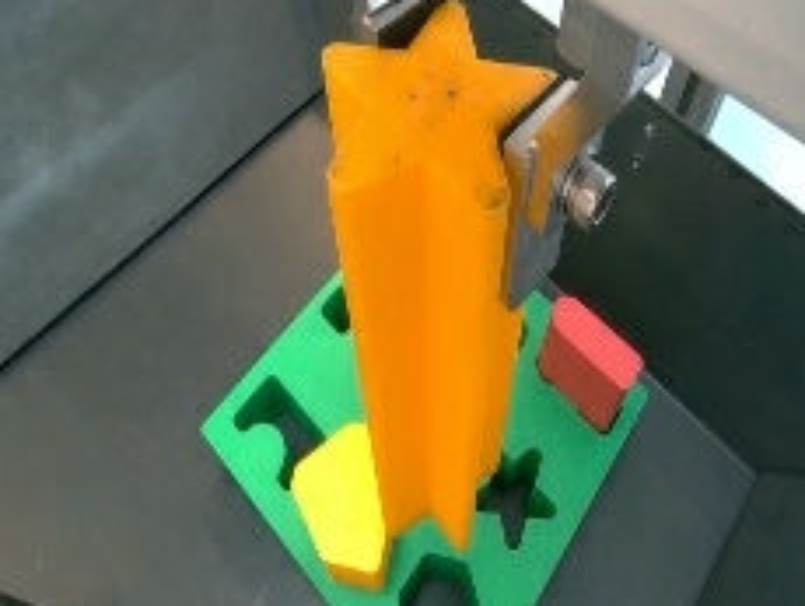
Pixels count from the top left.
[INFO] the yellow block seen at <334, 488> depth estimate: 31.6 cm.
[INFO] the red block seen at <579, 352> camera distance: 35.8 cm.
